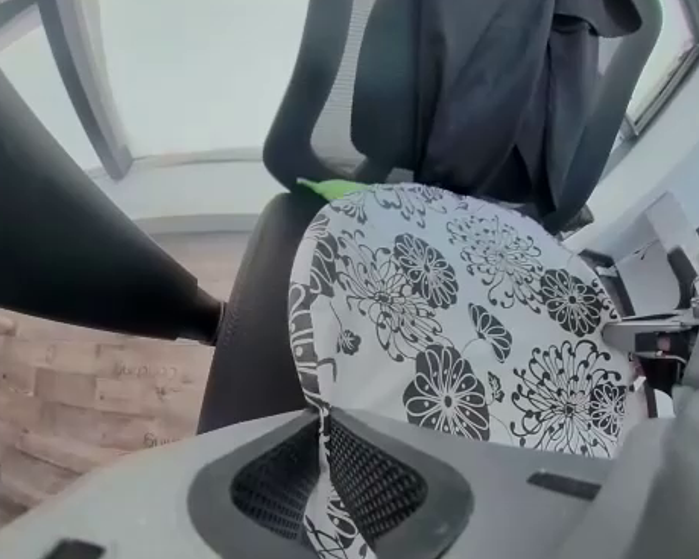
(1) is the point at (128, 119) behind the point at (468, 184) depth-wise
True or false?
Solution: True
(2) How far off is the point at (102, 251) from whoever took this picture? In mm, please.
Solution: 63
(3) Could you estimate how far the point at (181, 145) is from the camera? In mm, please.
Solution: 709
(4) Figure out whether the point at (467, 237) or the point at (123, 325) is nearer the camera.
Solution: point at (123, 325)
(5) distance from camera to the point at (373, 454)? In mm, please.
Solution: 70
